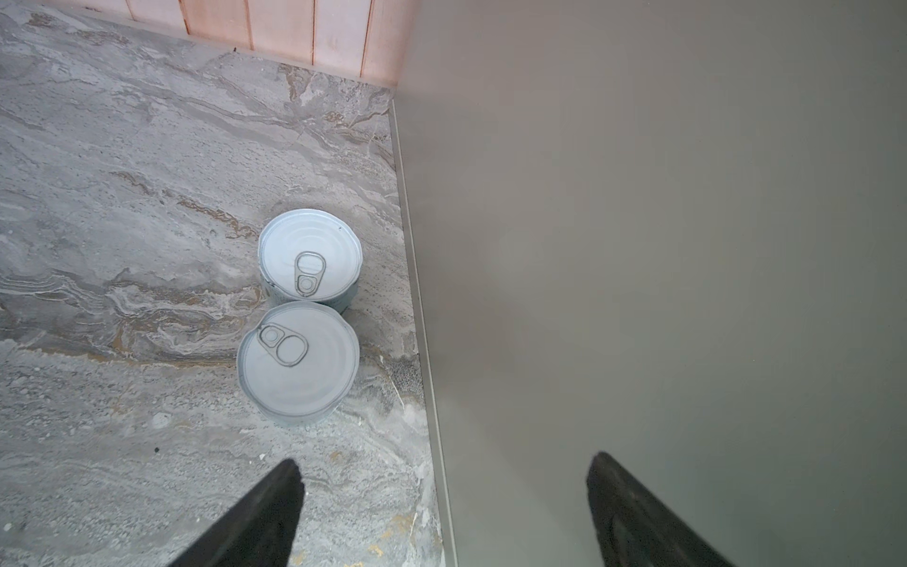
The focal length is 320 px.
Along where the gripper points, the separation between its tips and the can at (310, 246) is 17.4 cm.
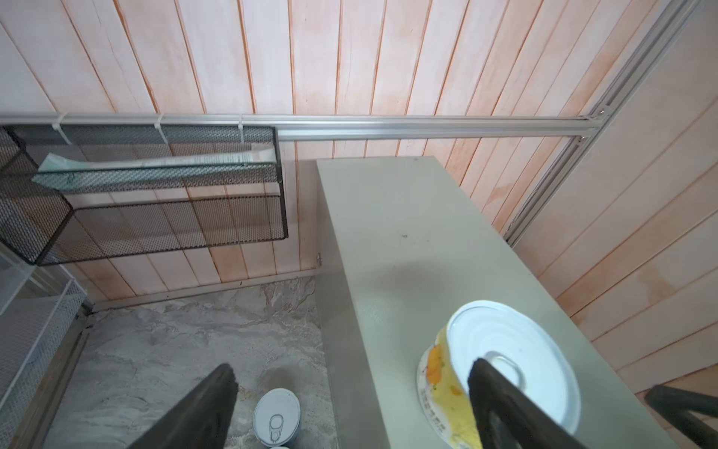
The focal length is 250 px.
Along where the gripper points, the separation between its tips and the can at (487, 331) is 5.7 cm.
